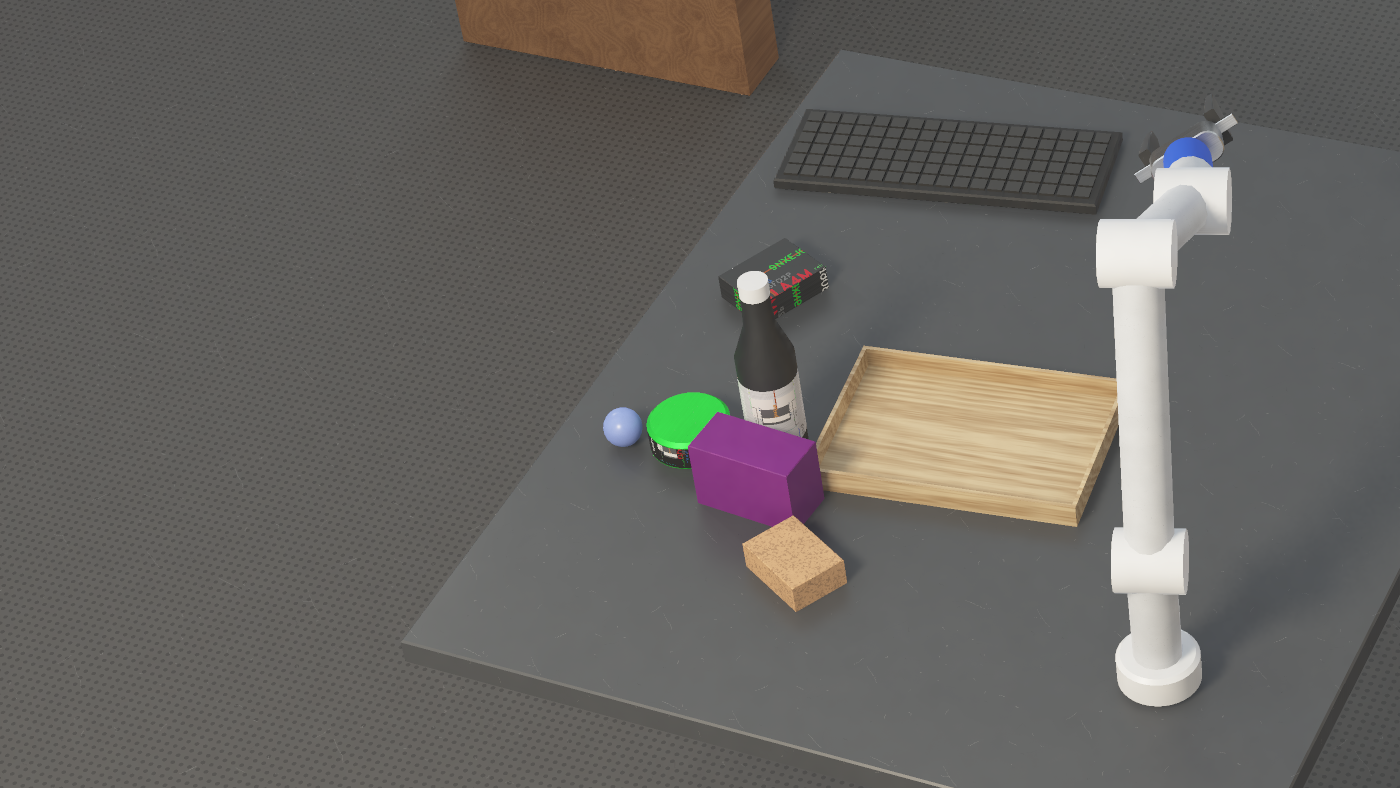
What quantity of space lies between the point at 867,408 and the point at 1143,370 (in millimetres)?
589

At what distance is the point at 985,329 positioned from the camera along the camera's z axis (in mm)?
3988

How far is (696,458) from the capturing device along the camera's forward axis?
3.800 metres

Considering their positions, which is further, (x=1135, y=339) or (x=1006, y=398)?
(x=1006, y=398)

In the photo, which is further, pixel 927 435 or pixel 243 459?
pixel 243 459

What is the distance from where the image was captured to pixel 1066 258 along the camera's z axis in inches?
159.73

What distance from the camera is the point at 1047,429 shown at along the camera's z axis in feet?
12.643

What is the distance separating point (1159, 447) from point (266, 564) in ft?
6.275

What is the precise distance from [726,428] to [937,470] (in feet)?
0.702

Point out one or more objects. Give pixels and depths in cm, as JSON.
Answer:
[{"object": "ball", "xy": [622, 427], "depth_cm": 389.8}]

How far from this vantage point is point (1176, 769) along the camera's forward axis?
3487 millimetres

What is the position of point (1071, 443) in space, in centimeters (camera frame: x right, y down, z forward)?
(36.8, 4.9, 383.3)

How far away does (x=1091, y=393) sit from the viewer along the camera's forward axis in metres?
3.883

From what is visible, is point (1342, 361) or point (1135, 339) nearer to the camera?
point (1135, 339)

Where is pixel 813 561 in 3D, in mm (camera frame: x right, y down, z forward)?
(109, 161, 3712)

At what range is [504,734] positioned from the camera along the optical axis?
4.749m

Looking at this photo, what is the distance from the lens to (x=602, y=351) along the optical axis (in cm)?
528.2

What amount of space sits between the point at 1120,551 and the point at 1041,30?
7.717 ft
